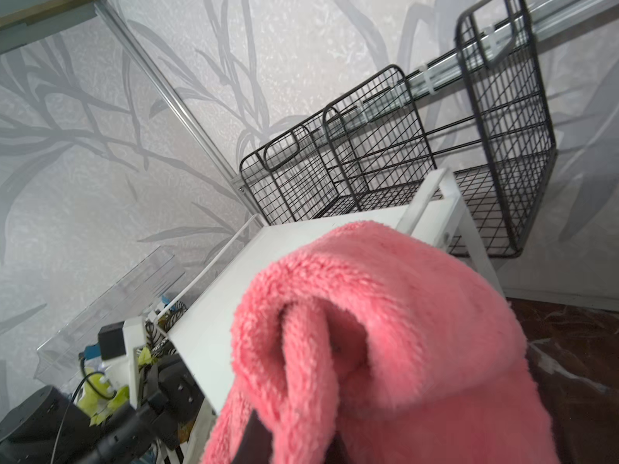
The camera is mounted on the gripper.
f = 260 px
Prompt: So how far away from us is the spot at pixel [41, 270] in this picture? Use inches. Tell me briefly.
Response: The camera is separated from the spot at pixel [41, 270] by 23.1 in.

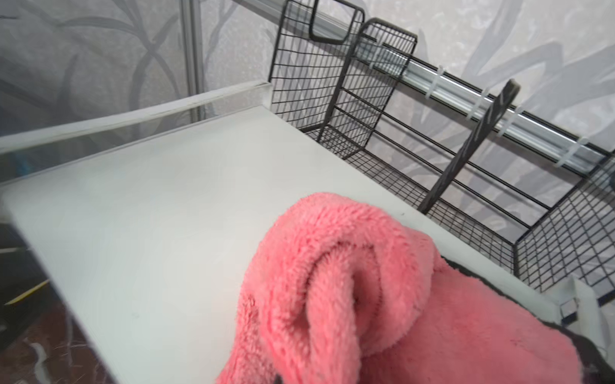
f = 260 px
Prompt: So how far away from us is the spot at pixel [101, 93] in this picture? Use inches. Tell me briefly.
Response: The camera is separated from the spot at pixel [101, 93] by 22.8 in.

